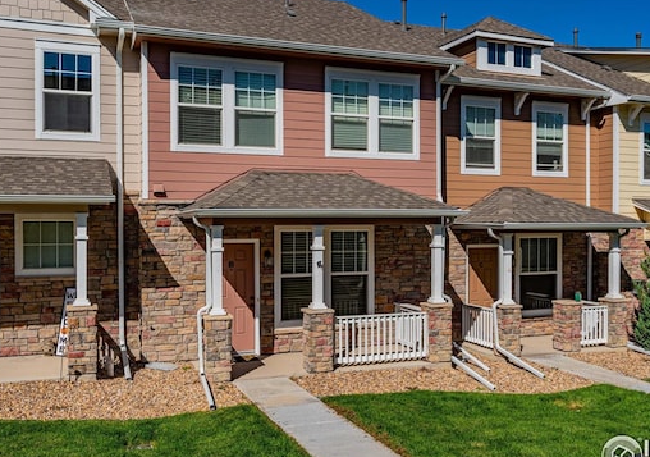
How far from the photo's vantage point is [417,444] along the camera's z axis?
8.02 metres

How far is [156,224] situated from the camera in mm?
12317

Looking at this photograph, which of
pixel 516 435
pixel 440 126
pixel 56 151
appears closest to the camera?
pixel 516 435

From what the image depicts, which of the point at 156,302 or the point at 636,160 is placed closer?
the point at 156,302

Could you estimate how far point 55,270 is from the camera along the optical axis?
12239 millimetres

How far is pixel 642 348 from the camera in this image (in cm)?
1427

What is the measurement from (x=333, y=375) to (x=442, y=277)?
2.90 m

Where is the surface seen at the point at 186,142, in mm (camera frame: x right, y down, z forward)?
(-2513, -1554, 12549)

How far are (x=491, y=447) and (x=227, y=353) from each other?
182 inches

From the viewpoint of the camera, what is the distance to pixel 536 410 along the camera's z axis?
32.2 ft

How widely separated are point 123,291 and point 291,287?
3.09m

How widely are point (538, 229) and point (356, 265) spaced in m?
3.72

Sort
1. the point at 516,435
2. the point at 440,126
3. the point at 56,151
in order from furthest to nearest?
the point at 440,126 > the point at 56,151 > the point at 516,435

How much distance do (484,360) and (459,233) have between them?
10.4 feet

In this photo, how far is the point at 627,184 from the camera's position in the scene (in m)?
16.3

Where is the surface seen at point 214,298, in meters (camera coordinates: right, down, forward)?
(-1.78, 1.13, 11.11)

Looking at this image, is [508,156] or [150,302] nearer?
[150,302]

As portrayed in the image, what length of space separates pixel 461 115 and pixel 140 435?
993cm

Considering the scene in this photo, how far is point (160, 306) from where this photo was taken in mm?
12308

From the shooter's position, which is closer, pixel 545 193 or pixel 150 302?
pixel 150 302

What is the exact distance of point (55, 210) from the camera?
11.1 meters

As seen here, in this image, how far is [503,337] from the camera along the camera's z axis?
13.2 meters

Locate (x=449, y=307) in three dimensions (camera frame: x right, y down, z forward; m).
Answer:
(2.29, 1.45, 12.53)
